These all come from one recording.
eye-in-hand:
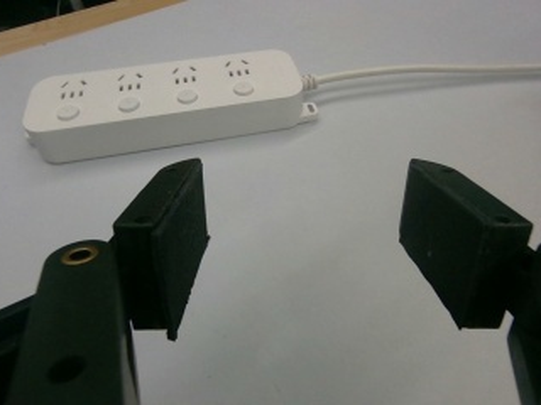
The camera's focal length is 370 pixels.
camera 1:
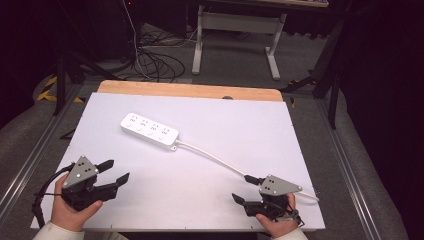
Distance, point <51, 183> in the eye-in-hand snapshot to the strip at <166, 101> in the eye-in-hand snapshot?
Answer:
10cm
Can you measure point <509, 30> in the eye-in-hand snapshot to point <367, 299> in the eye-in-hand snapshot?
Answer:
36cm
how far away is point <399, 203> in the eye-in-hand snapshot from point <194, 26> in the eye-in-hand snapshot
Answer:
30cm
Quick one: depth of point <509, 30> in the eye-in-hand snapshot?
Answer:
39cm
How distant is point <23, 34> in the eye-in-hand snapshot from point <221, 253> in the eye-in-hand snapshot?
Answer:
41cm
